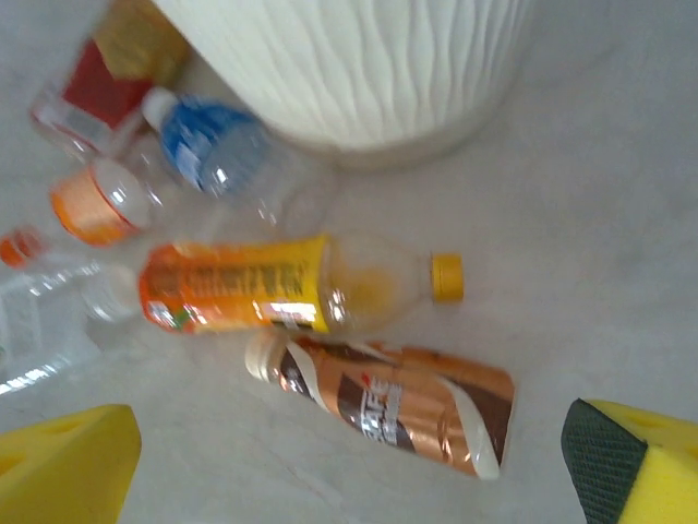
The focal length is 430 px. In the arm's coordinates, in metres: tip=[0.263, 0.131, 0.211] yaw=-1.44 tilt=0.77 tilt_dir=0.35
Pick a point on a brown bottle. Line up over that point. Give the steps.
Brown bottle: at (396, 395)
Spot straight below the gripper: (403, 405)
Gap right in the image ≈ -0.004 m
Gap up in the image ≈ 0.005 m
Image right, in the arm's axes = (cos(yaw), sin(yaw)) = (cos(-1.44), sin(-1.44)) = (0.130, -0.991)
Image up, in the arm's axes = (-sin(yaw), cos(yaw)) = (0.991, 0.130)
Move = gap right * image right + gap up * image up = -0.004 * (0.130, -0.991) + 0.005 * (0.991, 0.130) = (0.004, 0.005) m
Target = tip + move = (0.263, 0.131) + (0.004, 0.005) = (0.267, 0.136) m
Distance to move = sqrt(0.004^2 + 0.005^2) = 0.006 m
Already lined up (within 0.02 m)? 0.006 < 0.02, so yes
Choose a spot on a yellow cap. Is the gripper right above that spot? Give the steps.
Yellow cap: at (447, 266)
Spot straight below the gripper: (403, 405)
Gap right in the image ≈ 0.027 m
Gap up in the image ≈ 0.076 m
Image right, in the arm's axes = (cos(yaw), sin(yaw)) = (cos(-1.44), sin(-1.44)) = (0.130, -0.991)
Image up, in the arm's axes = (-sin(yaw), cos(yaw)) = (0.991, 0.130)
Move = gap right * image right + gap up * image up = 0.027 * (0.130, -0.991) + 0.076 * (0.991, 0.130) = (0.079, -0.017) m
Target = tip + move = (0.263, 0.131) + (0.079, -0.017) = (0.342, 0.114) m
Distance to move = sqrt(0.079^2 + (-0.017)^2) = 0.081 m
Lined up (within 0.02 m)? 0.081 >= 0.02, so no
